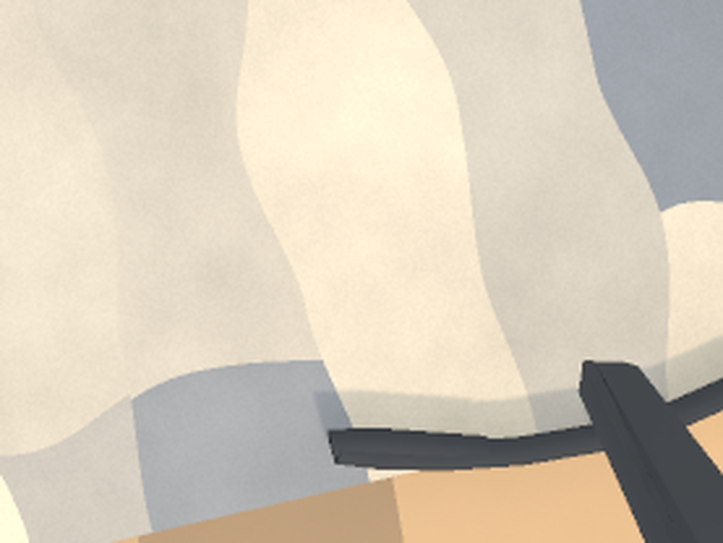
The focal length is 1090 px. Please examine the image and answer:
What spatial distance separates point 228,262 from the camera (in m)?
0.250

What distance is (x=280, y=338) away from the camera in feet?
0.833

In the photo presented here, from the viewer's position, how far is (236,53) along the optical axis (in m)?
0.244

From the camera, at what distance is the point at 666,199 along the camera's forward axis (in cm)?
26.6
